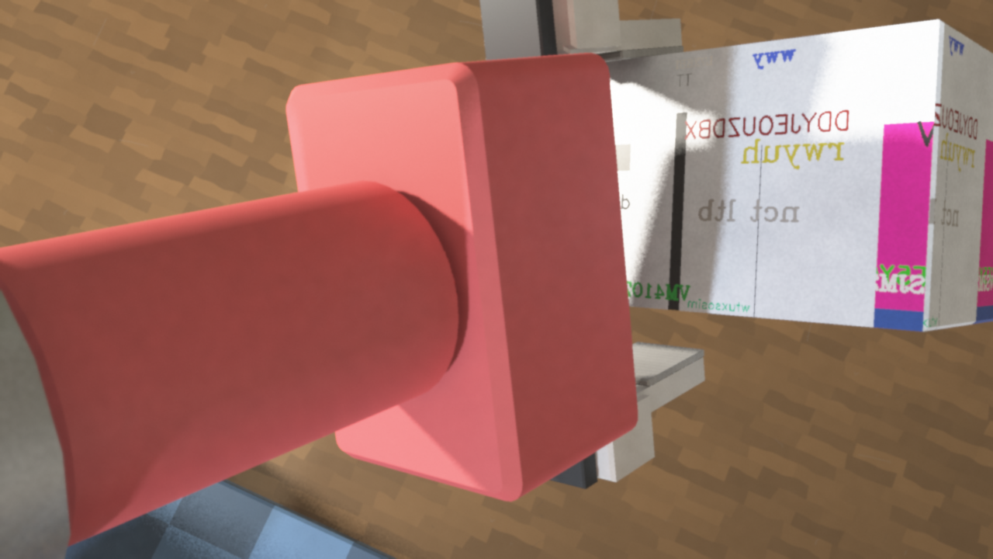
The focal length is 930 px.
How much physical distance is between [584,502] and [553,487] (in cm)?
4.2

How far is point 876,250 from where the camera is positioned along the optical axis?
0.201 meters

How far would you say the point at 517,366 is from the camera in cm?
17.9

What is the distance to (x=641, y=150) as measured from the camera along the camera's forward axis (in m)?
0.241

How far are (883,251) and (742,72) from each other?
0.055m

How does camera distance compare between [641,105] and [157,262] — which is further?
[641,105]

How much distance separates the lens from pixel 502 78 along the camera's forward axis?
0.562 ft

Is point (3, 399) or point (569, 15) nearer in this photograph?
point (3, 399)

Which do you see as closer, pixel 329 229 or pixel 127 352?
pixel 127 352

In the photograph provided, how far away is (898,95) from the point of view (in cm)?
19.7

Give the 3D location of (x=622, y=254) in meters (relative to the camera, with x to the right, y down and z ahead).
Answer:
(0.028, -0.006, 0.203)

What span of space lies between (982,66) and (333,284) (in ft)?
0.521

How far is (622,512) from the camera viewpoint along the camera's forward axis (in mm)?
1142

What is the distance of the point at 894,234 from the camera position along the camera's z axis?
198 mm

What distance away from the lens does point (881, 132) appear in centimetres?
20.0

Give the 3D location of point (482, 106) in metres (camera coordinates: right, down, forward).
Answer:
(-0.002, -0.031, 0.168)

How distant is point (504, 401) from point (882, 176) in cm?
9.6

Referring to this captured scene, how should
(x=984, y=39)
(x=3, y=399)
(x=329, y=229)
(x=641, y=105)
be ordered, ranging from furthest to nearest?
(x=984, y=39)
(x=641, y=105)
(x=329, y=229)
(x=3, y=399)

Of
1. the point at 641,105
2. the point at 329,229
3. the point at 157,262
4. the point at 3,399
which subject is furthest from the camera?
the point at 641,105

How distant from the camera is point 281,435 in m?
0.152

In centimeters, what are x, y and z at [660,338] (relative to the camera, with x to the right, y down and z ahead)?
(21.2, 7.7, 119.8)

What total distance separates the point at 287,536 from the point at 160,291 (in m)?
0.454

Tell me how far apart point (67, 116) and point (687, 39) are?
87.1 cm
